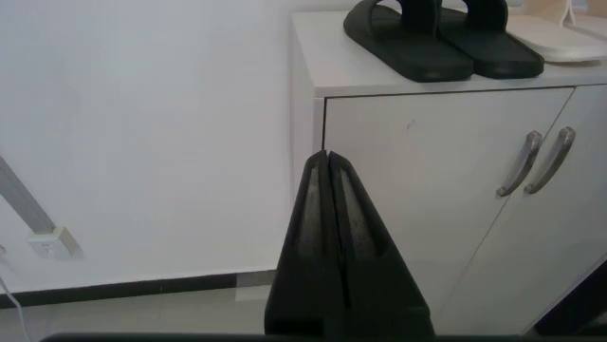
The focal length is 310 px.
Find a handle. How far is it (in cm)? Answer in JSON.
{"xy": [567, 133], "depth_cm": 36.2}
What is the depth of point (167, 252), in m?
0.873
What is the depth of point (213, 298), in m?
0.980
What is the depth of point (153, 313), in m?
0.942
